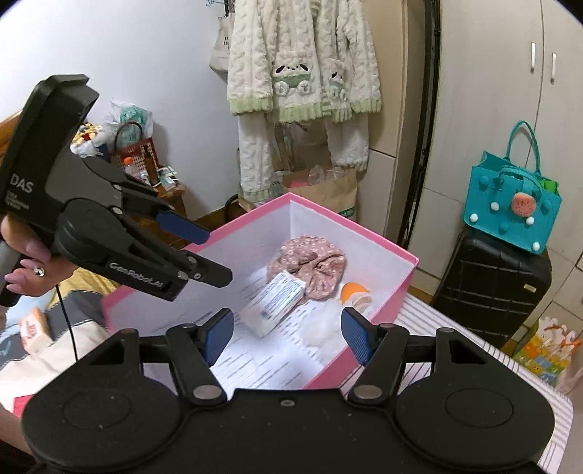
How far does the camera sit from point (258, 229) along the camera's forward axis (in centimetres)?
37.1

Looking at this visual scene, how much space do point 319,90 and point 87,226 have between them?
865 millimetres

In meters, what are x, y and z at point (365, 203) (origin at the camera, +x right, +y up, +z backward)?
(0.391, 0.249, -1.300)

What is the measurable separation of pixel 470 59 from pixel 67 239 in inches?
39.06

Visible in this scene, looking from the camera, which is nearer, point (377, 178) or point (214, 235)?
point (214, 235)

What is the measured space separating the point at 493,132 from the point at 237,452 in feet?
3.195

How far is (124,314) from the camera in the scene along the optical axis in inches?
10.46

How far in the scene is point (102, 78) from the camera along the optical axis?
795 mm

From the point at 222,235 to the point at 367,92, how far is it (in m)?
0.829

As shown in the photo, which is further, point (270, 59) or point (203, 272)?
point (270, 59)

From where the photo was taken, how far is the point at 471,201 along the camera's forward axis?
0.645 meters

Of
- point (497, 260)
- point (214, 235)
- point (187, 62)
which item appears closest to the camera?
point (214, 235)

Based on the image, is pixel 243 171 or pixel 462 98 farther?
pixel 243 171

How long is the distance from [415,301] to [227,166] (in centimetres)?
135.9

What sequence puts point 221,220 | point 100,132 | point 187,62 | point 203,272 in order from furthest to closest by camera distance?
1. point 221,220
2. point 187,62
3. point 100,132
4. point 203,272

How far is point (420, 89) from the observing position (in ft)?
2.885

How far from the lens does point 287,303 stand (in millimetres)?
337

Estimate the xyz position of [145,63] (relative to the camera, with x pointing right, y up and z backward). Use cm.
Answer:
(-63.9, 85.8, -88.3)

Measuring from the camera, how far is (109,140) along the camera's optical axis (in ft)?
2.869

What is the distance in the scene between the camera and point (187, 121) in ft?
3.902

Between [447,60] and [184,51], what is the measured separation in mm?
1120

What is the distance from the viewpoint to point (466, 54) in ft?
1.729

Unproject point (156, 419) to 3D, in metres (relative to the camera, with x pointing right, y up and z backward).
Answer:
(-0.027, -0.034, -0.043)
